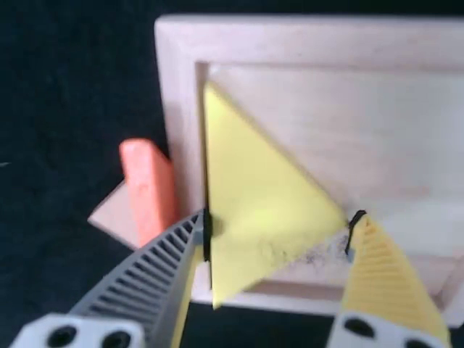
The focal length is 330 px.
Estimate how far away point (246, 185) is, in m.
0.117
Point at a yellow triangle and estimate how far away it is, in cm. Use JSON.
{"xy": [271, 213], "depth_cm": 12.3}
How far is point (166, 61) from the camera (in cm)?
9.6
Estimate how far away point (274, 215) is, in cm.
12.3
